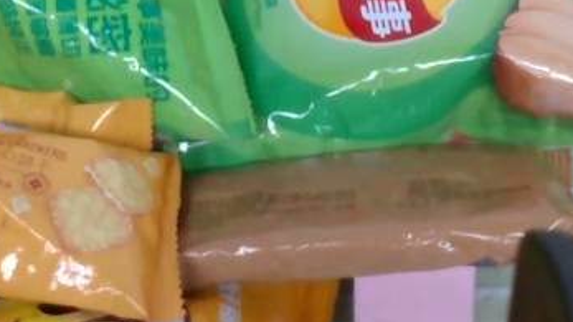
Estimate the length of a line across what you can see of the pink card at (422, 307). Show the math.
Real span: about 3.5 cm
Edge pixels: (355, 307), (473, 307)
Span in the image = 473 - 355 = 118 px
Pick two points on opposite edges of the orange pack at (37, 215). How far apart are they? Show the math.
Real span: about 5.1 cm
Edge pixels: (25, 299), (50, 134)
Span in the image = sqrt((50 - 25)^2 + (299 - 134)^2) = 167 px
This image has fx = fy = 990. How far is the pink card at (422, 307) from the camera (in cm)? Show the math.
Depth = focal length * real span / span in the image = 990 * 3.5 / 118 = 29.4 cm
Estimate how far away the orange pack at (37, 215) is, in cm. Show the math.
Depth = focal length * real span / span in the image = 990 * 5.1 / 167 = 30.2 cm
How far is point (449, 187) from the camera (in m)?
0.301
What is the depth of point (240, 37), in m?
0.355
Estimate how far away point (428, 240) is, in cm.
28.4
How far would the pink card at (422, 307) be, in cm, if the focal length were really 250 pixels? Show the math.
Depth = focal length * real span / span in the image = 250 * 3.5 / 118 = 7.4 cm
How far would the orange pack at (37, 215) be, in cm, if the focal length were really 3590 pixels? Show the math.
Depth = focal length * real span / span in the image = 3590 * 5.1 / 167 = 109.6 cm
